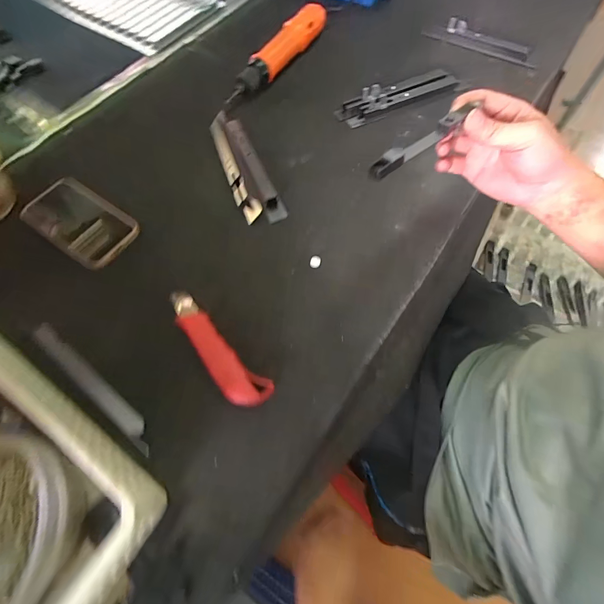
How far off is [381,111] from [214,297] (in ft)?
1.258

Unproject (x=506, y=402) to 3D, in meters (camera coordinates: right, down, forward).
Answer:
(0.211, 0.104, 0.323)

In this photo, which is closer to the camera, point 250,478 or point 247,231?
point 250,478

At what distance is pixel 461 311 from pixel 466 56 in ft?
1.509

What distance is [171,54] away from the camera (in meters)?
0.581

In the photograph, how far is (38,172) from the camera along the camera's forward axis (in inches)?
17.86

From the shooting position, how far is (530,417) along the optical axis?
0.968 ft

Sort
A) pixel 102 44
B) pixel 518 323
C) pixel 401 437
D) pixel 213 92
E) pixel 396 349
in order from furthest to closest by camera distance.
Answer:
pixel 102 44
pixel 213 92
pixel 518 323
pixel 396 349
pixel 401 437

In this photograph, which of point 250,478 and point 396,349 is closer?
point 250,478

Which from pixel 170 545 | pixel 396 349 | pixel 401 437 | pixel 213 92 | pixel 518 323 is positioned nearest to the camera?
pixel 170 545

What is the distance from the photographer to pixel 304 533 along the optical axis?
39.4 cm

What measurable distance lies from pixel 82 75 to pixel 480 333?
31.84 inches

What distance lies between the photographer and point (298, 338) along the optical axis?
356 millimetres

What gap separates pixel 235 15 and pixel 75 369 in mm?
727

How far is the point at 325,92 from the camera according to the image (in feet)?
1.747

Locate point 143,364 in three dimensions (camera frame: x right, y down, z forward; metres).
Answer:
(-0.180, 0.071, 0.354)

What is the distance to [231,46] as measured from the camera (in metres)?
0.595

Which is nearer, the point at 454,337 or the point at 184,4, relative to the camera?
the point at 454,337

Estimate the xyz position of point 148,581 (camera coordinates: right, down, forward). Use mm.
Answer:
(-126, 230, 257)

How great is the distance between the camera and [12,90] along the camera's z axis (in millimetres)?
541

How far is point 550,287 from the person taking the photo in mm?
935

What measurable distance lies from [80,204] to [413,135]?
1.611ft

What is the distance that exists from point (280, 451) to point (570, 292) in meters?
1.011
